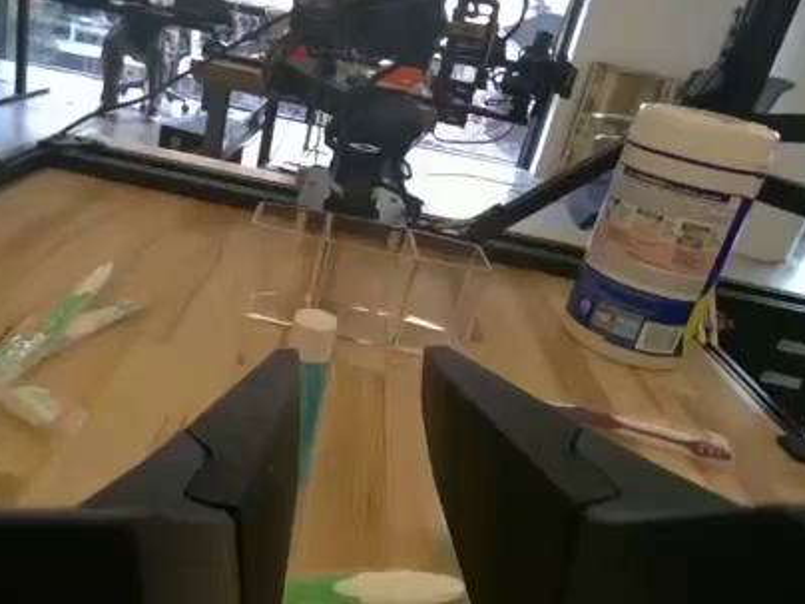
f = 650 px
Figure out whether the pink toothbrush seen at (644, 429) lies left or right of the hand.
Hmm, right.
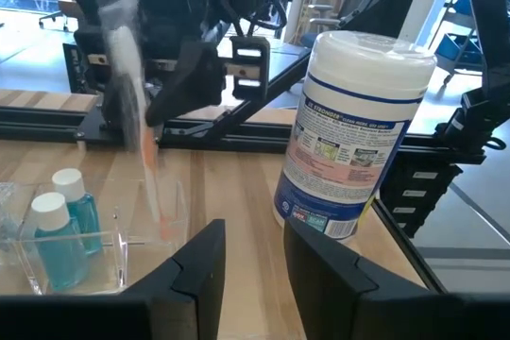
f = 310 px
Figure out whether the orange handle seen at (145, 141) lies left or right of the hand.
Hmm, left.
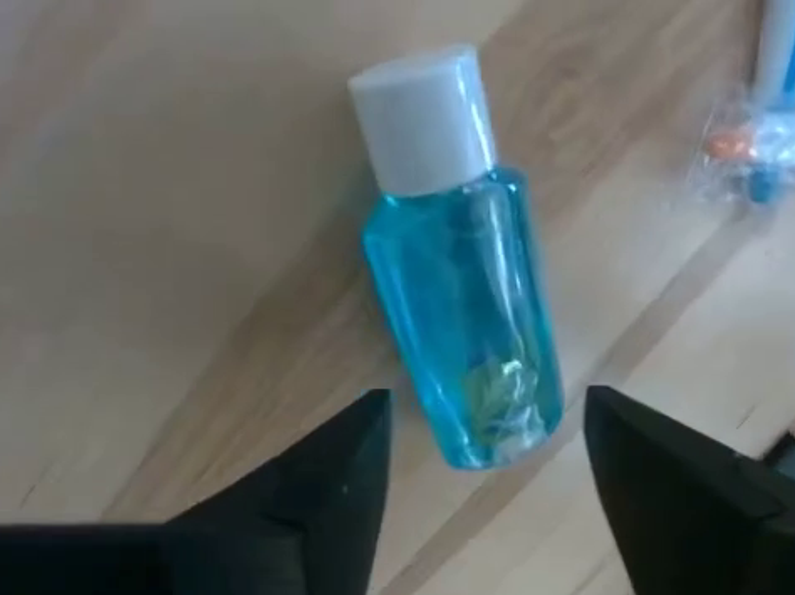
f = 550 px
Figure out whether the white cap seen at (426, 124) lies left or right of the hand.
Hmm, left.
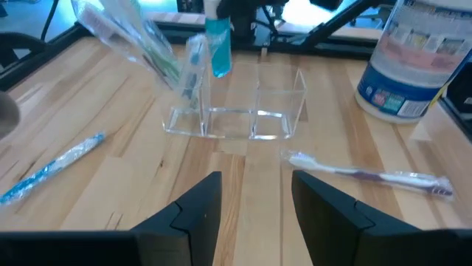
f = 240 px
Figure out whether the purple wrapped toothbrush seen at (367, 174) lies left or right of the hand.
Hmm, right.
